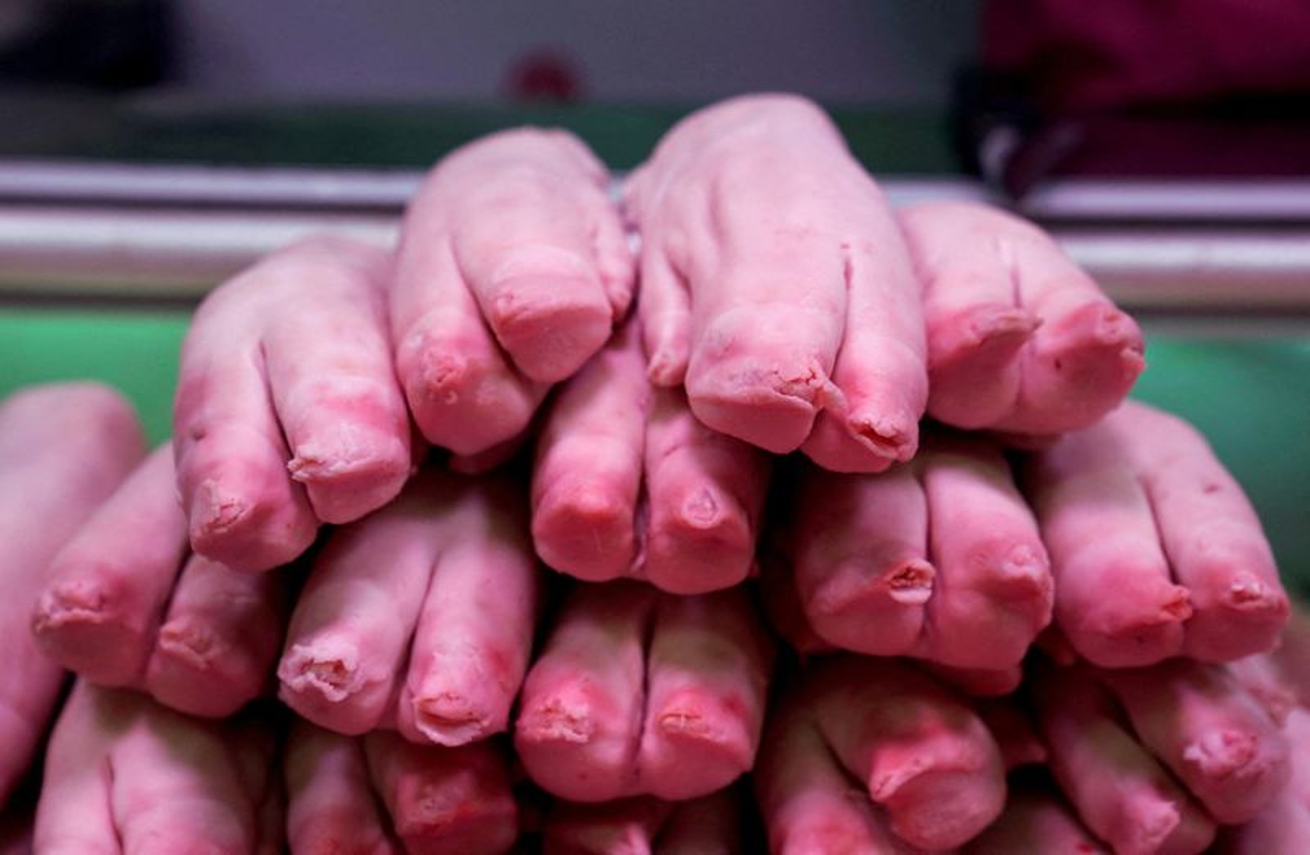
- camera range to the raw meat at (778, 285): 47.2 centimeters
- camera range to the spot at (7, 732): 53.1 centimeters
- camera range to the spot at (442, 524): 52.4 centimeters
- camera range to the spot at (135, 657): 50.0 centimeters
- camera range to the spot at (917, 593): 47.3 centimeters
